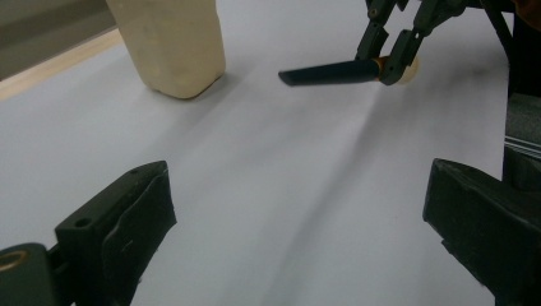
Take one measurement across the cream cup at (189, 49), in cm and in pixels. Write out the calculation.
Actual span ≈ 9.8 cm
Endpoints: (128, 49), (223, 49)
Apparent span = 223 - 128 = 95 px
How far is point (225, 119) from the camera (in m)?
0.289
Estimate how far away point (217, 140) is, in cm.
26.6
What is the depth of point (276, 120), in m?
0.284
